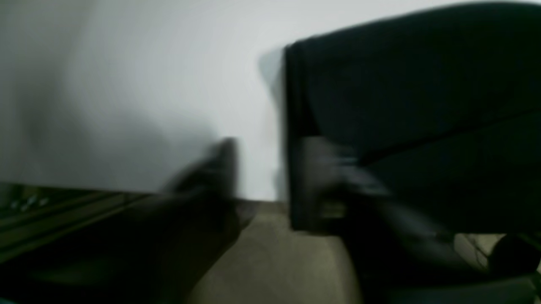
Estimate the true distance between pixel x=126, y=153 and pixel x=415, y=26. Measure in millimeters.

Around 288 mm.

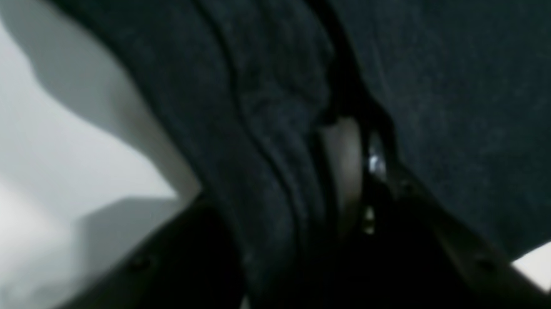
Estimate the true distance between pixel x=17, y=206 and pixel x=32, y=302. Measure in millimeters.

Around 30 mm.

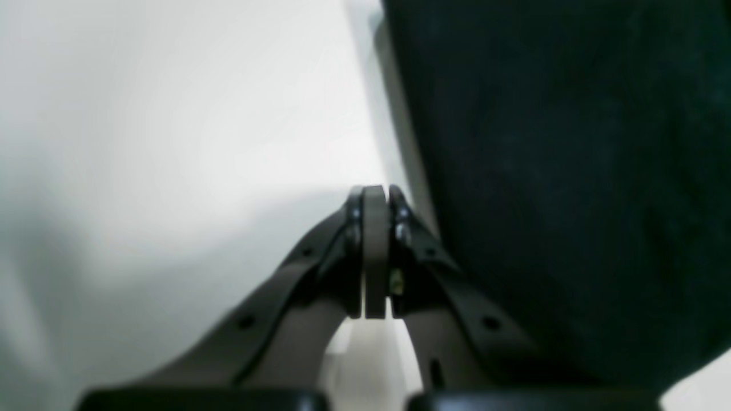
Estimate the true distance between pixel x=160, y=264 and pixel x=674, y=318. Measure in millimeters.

Around 236 mm.

